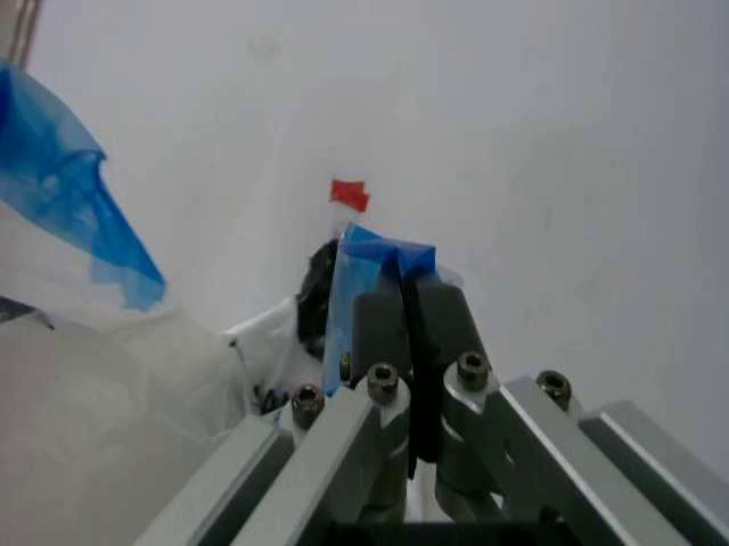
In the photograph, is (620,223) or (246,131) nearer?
(620,223)

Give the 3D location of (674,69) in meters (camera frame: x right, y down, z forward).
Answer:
(0.362, -0.179, 0.425)

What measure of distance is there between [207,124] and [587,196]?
1.880 feet

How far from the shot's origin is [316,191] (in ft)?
1.789

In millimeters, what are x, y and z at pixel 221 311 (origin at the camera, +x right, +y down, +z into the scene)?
(-215, 40, 565)

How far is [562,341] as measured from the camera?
42.3 centimetres

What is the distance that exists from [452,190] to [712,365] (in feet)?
1.006

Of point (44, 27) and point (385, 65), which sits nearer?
point (385, 65)

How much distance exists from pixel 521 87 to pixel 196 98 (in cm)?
52.2

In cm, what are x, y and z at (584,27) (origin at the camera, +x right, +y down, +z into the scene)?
(28.1, -23.5, 46.3)

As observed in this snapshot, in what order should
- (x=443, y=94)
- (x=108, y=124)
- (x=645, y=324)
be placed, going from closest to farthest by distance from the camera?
(x=645, y=324), (x=443, y=94), (x=108, y=124)

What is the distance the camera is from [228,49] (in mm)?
632

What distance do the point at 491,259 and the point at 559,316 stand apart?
9.1 centimetres

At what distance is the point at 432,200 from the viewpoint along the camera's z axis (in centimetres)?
49.2

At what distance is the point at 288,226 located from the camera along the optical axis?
551 mm

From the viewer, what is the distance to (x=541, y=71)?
47.1 centimetres

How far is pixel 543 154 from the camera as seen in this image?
45.7 cm

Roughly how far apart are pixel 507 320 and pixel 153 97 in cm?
66.4

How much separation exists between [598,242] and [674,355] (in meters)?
0.115

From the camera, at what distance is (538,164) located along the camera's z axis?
457 mm

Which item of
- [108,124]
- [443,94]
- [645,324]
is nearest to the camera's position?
[645,324]

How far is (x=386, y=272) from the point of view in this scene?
0.131m

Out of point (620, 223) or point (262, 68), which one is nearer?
point (620, 223)
